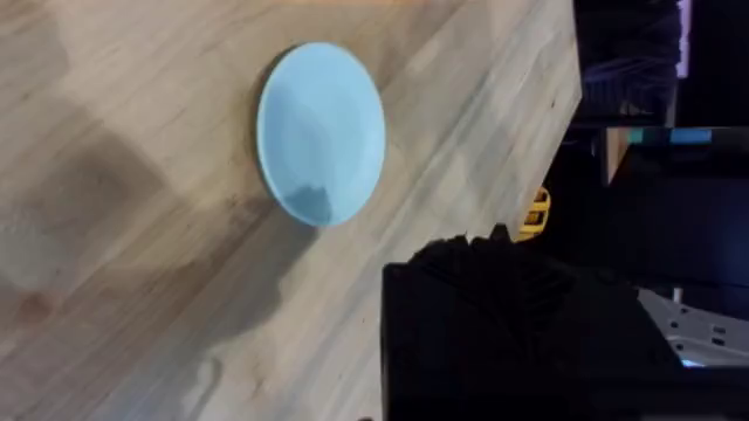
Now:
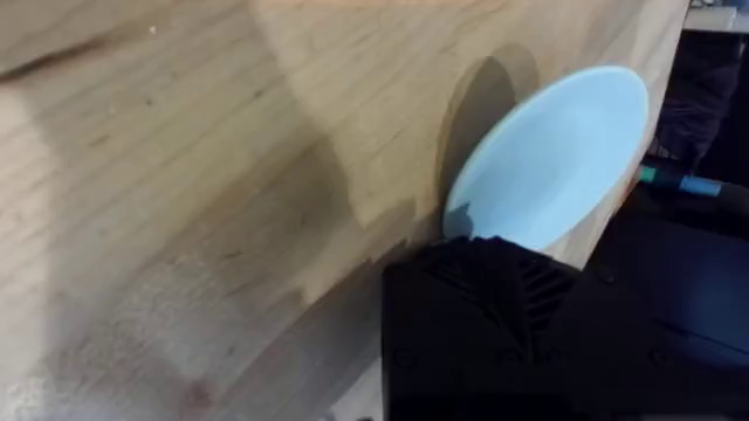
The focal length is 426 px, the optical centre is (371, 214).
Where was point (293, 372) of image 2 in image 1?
[131, 295]
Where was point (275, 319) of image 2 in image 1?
[97, 252]
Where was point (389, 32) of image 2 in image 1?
[140, 43]
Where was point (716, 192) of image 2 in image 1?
[708, 138]
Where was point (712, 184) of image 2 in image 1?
[700, 131]
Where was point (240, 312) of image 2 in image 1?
[58, 245]
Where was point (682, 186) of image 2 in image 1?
[672, 139]
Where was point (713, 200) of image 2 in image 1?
[706, 147]
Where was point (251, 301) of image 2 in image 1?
[66, 237]
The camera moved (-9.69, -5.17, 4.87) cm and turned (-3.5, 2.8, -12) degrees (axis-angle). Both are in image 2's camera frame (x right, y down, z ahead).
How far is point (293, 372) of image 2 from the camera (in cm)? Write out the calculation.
Match in image 1: (131, 295)
Lens distortion: small
With the camera's turn undone = (131, 295) rotated by (3.5, -2.8, 12) degrees = (95, 216)
Shift in x = 95 - 293 = -198 px
Pixels from centre = 95 - 371 = -276 px
Depth = (focal length * move right - pixels from centre * move ahead) / shift = (426 * (-9.69) - (-276) * 4.87) / (-198) = (-4127.94 - (-1344.12)) / (-198) = -2783.82 / (-198) = 14.1 cm
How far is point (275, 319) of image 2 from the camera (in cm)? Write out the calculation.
Match in image 1: (97, 252)
Lens distortion: small
With the camera's turn undone = (97, 252) rotated by (3.5, -2.8, 12) degrees = (67, 165)
Shift in x = 67 - 275 = -208 px
Pixels from centre = 67 - 371 = -304 px
Depth = (focal length * move right - pixels from centre * move ahead) / shift = (426 * (-9.69) - (-304) * 4.87) / (-208) = (-4127.94 - (-1480.48)) / (-208) = -2647.46 / (-208) = 12.7 cm
